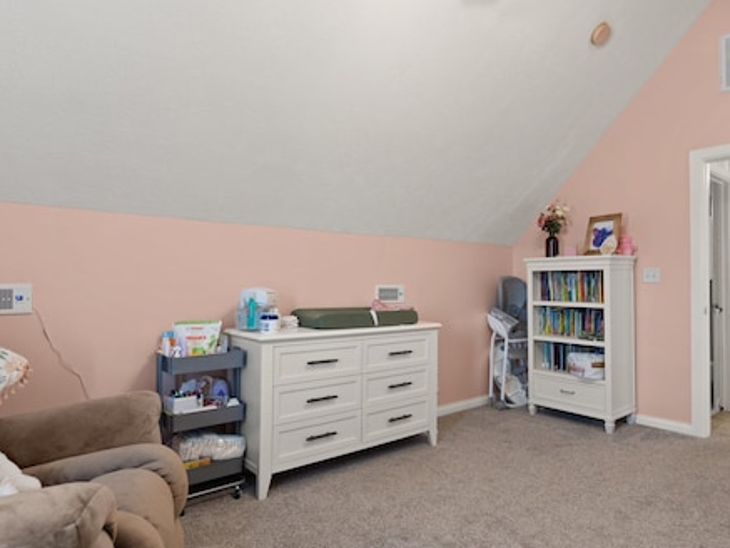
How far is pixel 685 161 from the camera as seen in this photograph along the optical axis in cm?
344

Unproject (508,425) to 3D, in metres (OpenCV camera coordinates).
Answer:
(1.07, 1.13, 3.61)

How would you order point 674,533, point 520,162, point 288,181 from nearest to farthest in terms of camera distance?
point 674,533 → point 288,181 → point 520,162

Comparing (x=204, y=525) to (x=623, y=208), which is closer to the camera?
(x=204, y=525)

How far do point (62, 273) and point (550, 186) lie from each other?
350cm

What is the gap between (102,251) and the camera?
2.47 m

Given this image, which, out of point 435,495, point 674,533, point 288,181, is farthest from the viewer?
point 288,181

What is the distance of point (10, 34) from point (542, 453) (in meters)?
3.28

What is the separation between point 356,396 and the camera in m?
2.83

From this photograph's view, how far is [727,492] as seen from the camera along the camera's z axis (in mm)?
2397

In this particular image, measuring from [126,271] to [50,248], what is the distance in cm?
33

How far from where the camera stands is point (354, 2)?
228 cm

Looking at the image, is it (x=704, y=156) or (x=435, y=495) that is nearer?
(x=435, y=495)

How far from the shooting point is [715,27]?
3.35 m

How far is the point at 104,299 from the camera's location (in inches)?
97.0

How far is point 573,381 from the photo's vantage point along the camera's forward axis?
3656 millimetres

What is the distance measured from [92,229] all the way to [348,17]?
1572 millimetres

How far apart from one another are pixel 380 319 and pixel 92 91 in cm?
182

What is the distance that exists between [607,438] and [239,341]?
2.52 meters

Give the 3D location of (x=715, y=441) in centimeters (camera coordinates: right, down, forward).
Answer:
(234, 112, 317)

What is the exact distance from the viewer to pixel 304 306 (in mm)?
3169

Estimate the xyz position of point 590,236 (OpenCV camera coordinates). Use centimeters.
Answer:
(180, -30, 388)

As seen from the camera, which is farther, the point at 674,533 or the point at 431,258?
the point at 431,258
